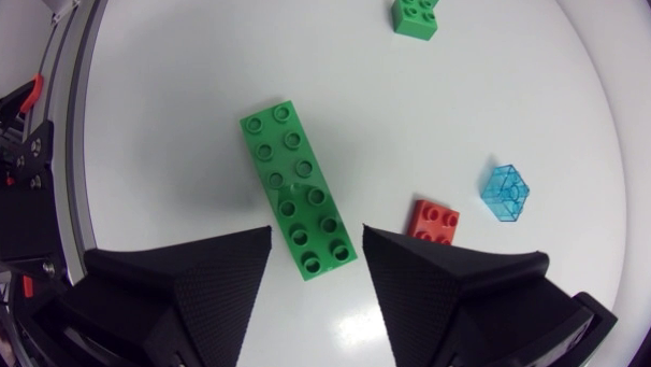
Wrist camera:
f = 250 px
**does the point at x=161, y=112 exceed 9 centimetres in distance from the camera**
Yes

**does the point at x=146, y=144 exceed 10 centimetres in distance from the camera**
Yes

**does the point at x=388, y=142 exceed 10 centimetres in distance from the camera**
Yes

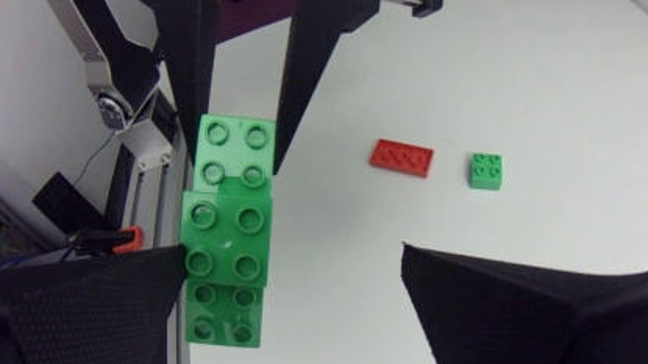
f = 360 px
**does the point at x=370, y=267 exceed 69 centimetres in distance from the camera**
No

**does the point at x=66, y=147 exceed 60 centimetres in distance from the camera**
Yes

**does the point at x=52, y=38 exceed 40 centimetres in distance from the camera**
Yes

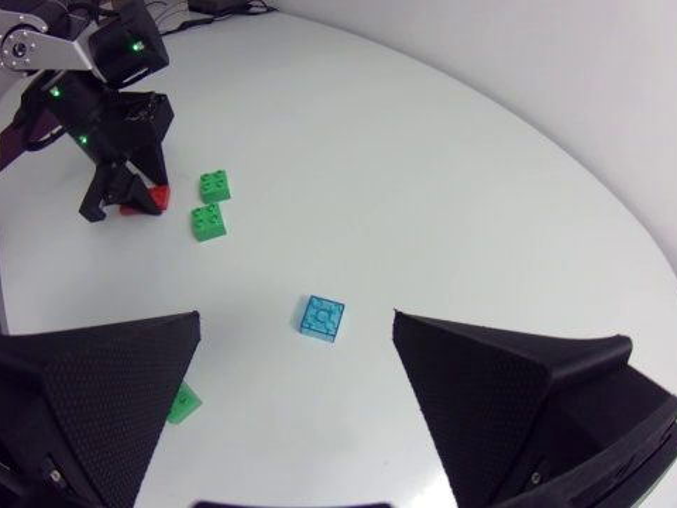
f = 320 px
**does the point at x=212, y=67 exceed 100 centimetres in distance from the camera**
No

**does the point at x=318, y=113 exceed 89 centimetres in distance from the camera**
No

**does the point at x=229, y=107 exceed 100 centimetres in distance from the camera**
No

